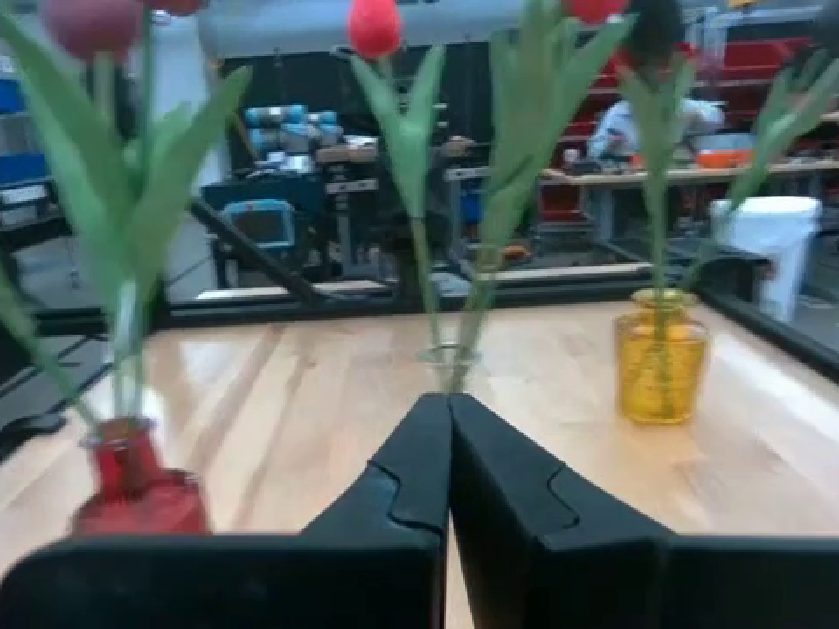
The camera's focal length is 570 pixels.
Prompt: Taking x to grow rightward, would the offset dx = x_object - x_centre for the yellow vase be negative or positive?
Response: positive

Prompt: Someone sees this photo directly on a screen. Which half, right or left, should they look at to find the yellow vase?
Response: right

